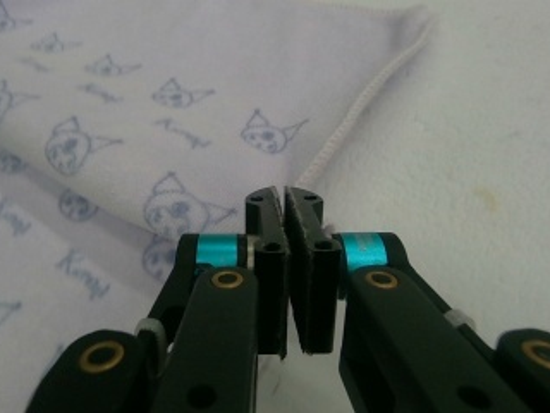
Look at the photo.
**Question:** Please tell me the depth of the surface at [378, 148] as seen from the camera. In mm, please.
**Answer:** 157 millimetres

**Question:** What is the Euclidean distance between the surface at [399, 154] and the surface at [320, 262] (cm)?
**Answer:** 9.2 centimetres

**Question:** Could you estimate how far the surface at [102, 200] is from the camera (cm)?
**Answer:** 13.9 centimetres

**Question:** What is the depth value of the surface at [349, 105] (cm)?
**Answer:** 16.9 centimetres

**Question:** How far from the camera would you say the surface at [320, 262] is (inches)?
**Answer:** 3.1 inches

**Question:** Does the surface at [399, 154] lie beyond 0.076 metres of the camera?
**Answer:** Yes

